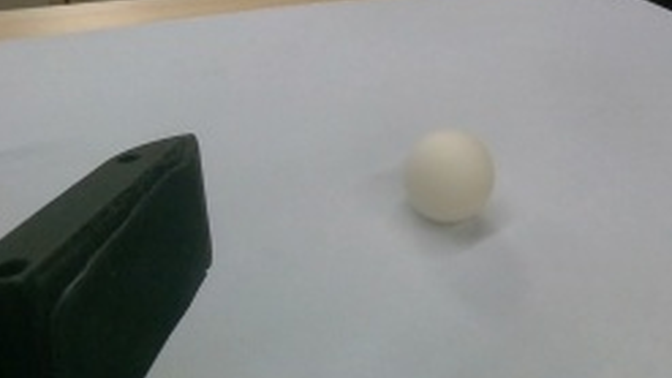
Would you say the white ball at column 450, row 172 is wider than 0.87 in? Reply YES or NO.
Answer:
YES
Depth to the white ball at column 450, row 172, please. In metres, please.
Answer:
0.243
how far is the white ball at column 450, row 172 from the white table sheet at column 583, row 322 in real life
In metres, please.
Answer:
0.077
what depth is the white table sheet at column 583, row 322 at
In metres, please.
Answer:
0.226
